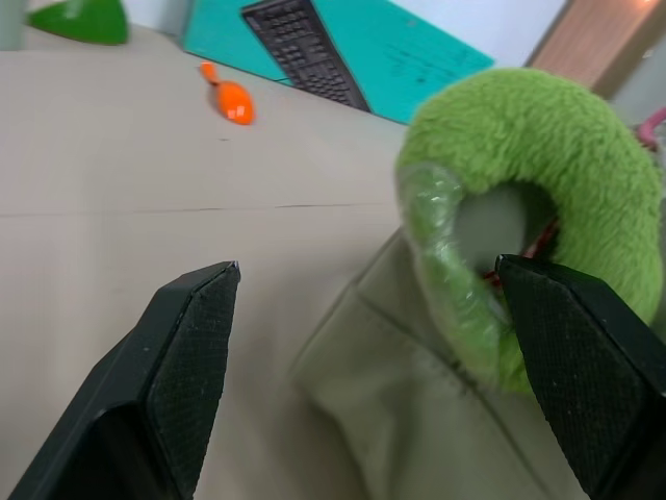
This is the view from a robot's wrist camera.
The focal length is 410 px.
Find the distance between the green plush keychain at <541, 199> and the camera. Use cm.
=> 10.6 centimetres
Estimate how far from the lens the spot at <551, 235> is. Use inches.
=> 3.8 inches
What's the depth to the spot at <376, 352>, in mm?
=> 142 millimetres
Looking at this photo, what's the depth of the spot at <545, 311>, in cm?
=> 8.0 centimetres
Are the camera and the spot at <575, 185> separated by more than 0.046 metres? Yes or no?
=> yes
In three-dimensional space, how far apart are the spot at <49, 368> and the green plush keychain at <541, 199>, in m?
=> 0.170 metres
